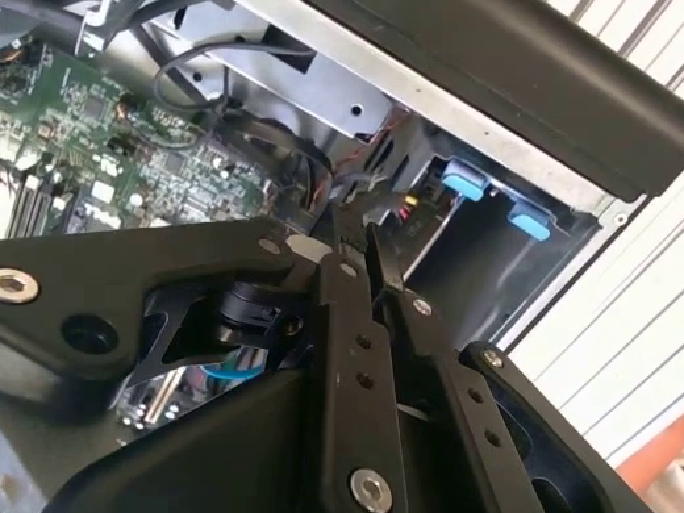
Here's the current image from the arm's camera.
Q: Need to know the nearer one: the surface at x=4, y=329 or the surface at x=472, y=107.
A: The surface at x=4, y=329.
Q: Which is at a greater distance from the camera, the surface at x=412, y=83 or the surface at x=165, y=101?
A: The surface at x=165, y=101.
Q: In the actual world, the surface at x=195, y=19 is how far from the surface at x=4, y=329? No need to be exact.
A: Roughly 203 mm.
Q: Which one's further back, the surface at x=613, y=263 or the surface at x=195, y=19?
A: The surface at x=613, y=263.
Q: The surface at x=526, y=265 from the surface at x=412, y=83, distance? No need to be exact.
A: Roughly 111 mm.
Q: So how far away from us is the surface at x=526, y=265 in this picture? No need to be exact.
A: Roughly 240 mm.
